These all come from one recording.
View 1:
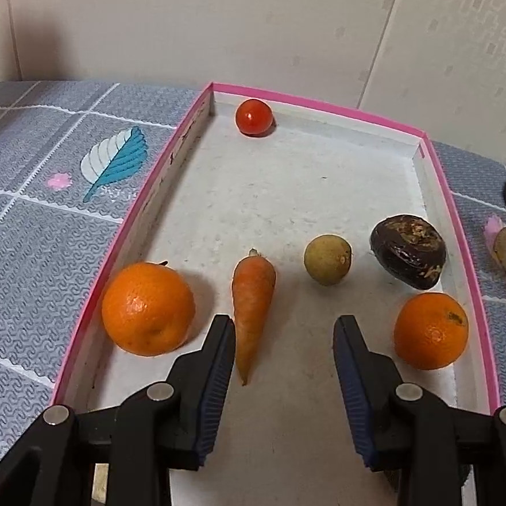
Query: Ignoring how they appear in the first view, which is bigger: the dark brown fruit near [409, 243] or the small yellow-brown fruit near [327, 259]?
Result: the dark brown fruit
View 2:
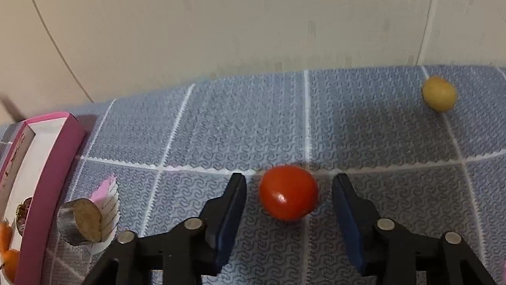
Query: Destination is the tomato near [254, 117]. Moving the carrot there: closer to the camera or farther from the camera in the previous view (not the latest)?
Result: farther
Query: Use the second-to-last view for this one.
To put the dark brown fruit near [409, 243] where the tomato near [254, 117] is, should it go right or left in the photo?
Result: left
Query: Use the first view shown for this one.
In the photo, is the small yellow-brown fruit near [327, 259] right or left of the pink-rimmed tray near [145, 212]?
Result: right
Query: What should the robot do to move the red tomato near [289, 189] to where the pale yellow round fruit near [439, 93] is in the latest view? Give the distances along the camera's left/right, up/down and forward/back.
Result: 10.6 centimetres to the right / 5.0 centimetres up / 3.6 centimetres forward
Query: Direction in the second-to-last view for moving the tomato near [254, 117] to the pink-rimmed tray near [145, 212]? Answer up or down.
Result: down
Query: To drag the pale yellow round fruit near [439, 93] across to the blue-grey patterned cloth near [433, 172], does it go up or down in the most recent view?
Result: down
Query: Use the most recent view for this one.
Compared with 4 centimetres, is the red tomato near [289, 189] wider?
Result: no
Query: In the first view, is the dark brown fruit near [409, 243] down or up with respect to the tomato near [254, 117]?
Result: down
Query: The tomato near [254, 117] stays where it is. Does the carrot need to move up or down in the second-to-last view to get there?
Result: up
